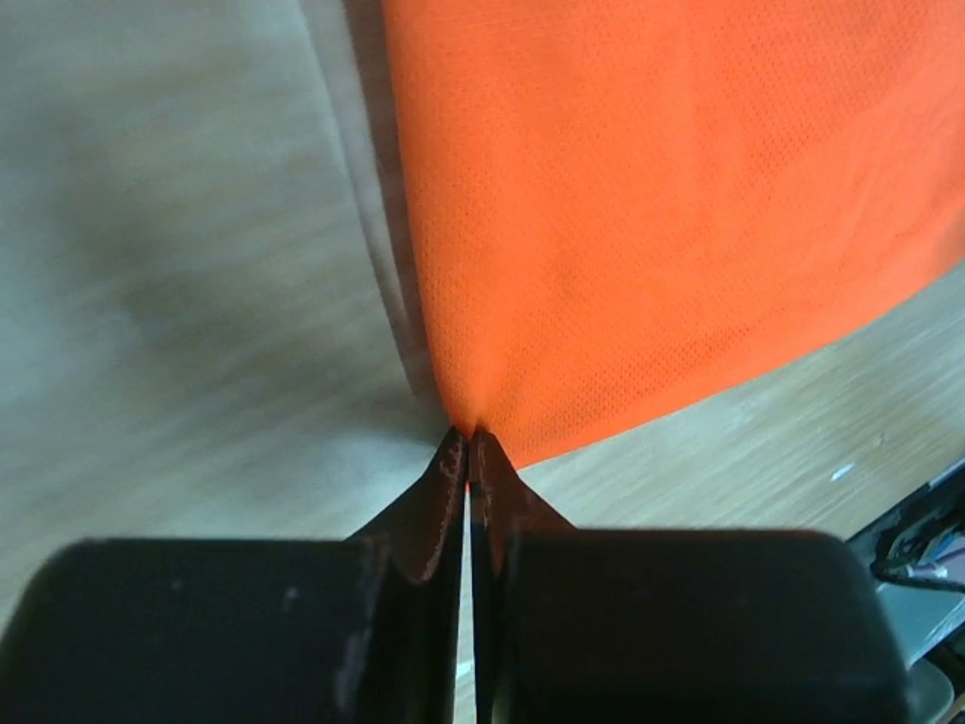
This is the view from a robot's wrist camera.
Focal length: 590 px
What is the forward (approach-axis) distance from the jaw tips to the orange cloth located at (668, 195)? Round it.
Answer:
4 centimeters.
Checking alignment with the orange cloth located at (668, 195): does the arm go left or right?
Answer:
Right.
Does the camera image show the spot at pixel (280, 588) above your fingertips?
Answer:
No.
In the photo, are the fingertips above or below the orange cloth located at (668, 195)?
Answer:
Below.
